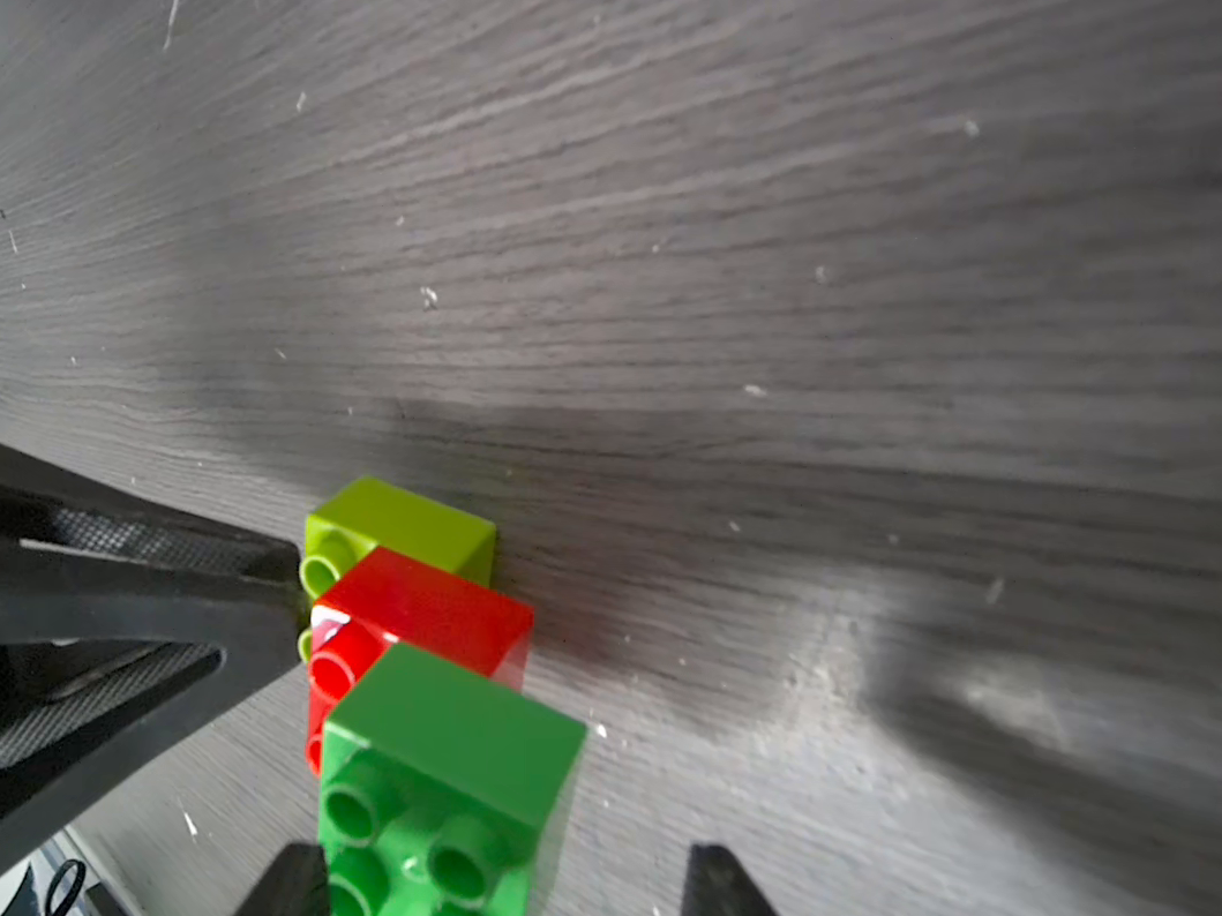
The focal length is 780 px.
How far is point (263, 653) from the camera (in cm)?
14.7
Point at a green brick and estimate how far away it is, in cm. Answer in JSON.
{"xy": [442, 810], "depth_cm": 9.5}
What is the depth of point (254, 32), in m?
0.174
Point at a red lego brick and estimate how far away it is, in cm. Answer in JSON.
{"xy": [396, 602], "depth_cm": 12.8}
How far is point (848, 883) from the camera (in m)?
0.114
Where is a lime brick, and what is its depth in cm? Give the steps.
Position in the image: (373, 516)
Edge pixels: (304, 540), (493, 526)
Size in pixels = √((493 - 304)² + (540 - 526)²) = 190 px
Actual size ≈ 3.6 cm
Distance from the camera = focal length · actual size / size in pixels = 780 · 3.6 / 190 = 14.8 cm
